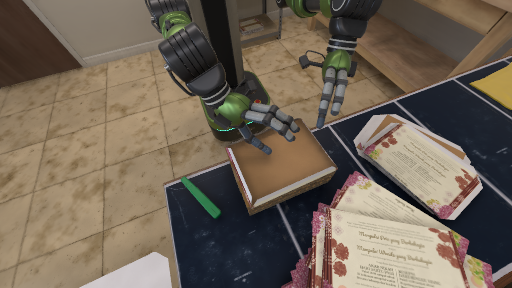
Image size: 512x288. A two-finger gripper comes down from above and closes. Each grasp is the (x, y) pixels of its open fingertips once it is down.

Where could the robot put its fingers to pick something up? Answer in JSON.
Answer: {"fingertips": [[194, 203], [206, 191]]}

